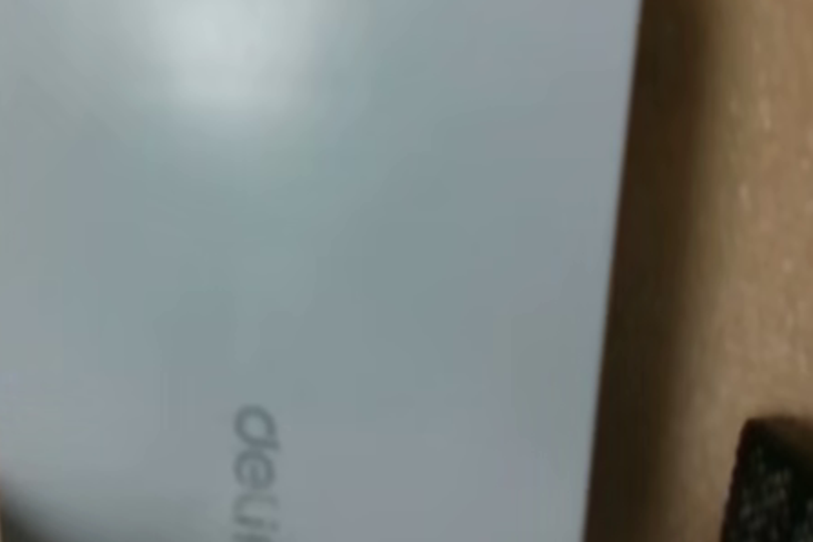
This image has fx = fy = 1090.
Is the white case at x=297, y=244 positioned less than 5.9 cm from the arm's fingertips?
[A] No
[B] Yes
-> B
